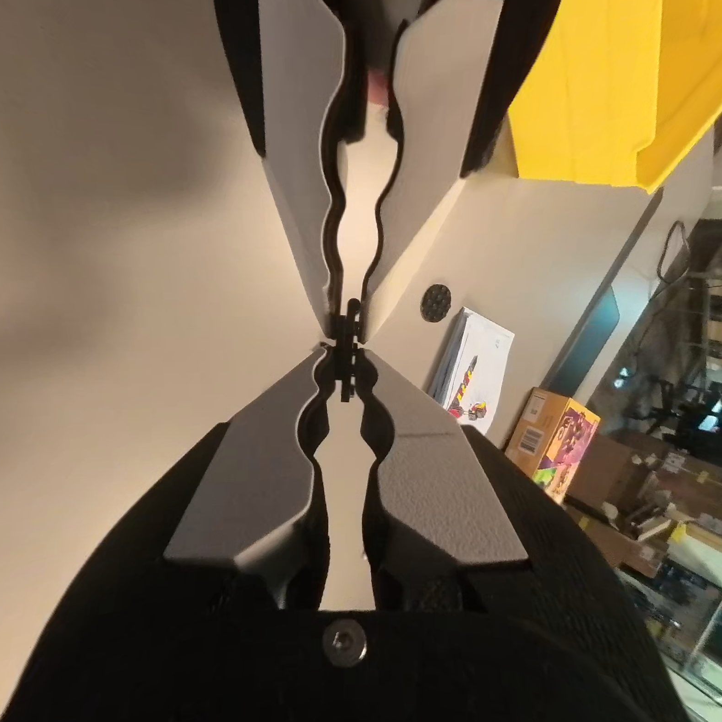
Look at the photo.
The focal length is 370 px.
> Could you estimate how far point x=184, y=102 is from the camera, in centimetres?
approximately 17.8 centimetres
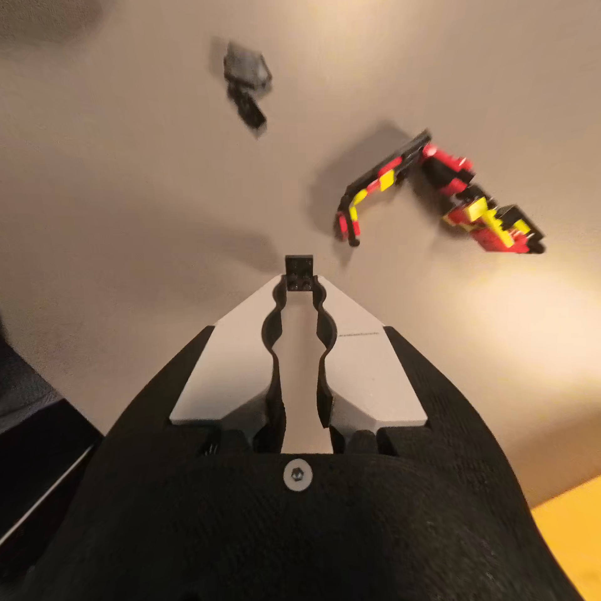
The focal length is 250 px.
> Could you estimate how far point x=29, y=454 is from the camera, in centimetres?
approximately 36.3 centimetres
